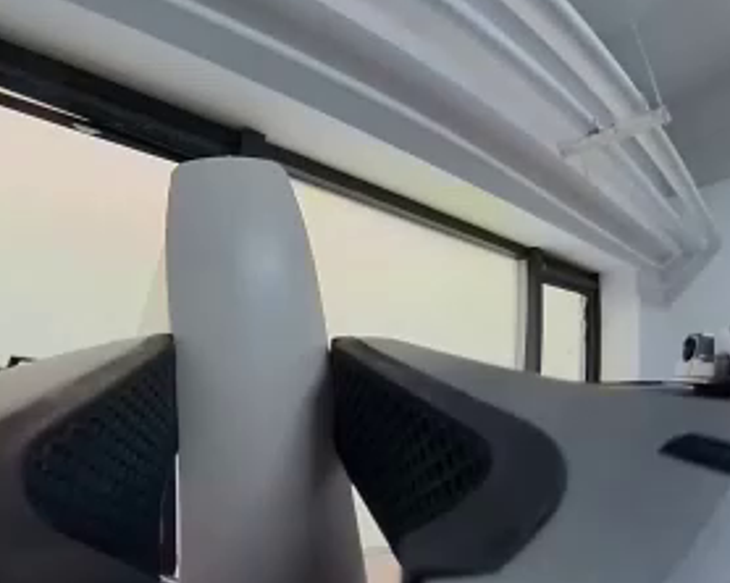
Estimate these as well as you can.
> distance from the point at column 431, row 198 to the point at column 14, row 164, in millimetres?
approx 1422 millimetres
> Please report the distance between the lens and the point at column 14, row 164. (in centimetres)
I'd say 74.0 centimetres.
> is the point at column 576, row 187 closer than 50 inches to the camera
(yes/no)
no
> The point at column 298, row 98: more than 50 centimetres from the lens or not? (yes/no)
yes
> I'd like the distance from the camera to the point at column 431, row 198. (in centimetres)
About 154.6 centimetres from the camera.
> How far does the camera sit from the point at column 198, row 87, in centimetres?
Somewhere near 87.0 centimetres.
